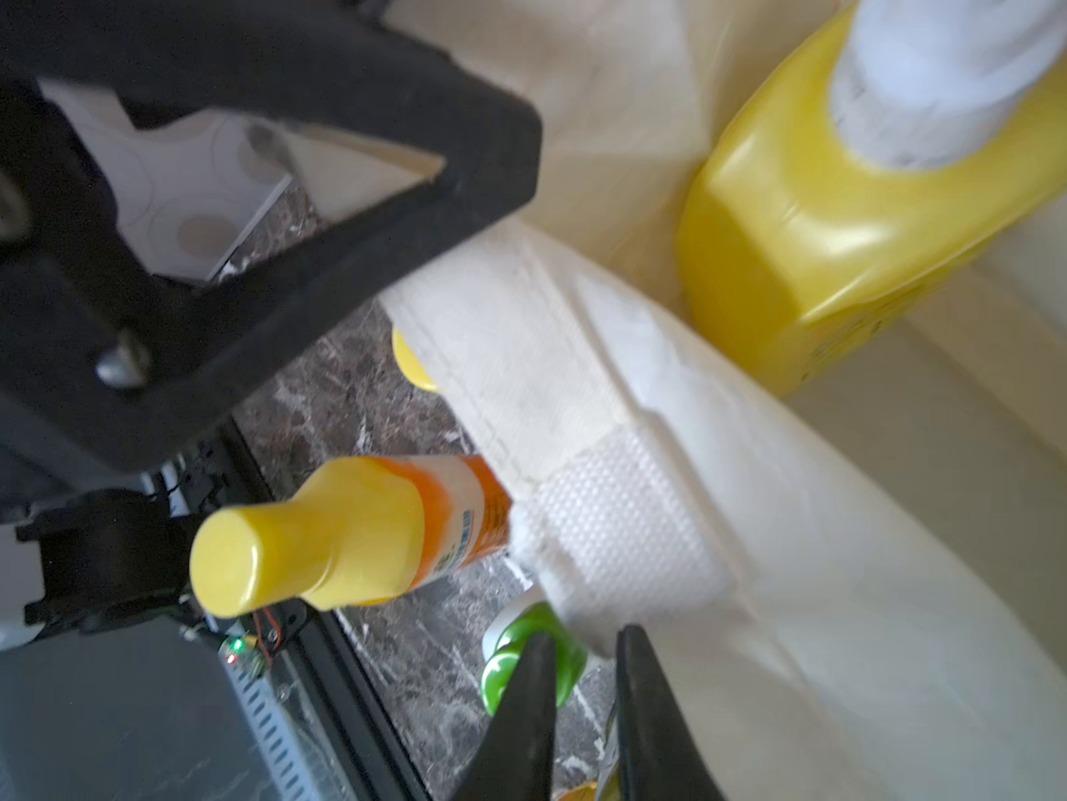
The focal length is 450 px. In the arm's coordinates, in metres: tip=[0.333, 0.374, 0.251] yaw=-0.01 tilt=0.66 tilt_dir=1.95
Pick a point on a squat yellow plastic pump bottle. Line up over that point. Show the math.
Squat yellow plastic pump bottle: pixel (845, 227)
Spot straight below the gripper: (587, 651)
Gap right in the image ≈ 0.059 m
Gap up in the image ≈ 0.092 m
Image right, in the arm's axes = (cos(yaw), sin(yaw)) = (cos(-0.01), sin(-0.01)) = (1.000, -0.010)
Image up, in the arm's axes = (-sin(yaw), cos(yaw)) = (0.010, 1.000)
Move = gap right × image right + gap up × image up = 0.059 × (1.000, -0.010) + 0.092 × (0.010, 1.000) = (0.060, 0.091) m
New position = tip + move = (0.333, 0.374) + (0.060, 0.091) = (0.393, 0.465) m
Length of the move = √(0.060² + 0.091²) = 0.109 m
Already lined up (within 0.02 m)? 0.109 ≥ 0.02, so no
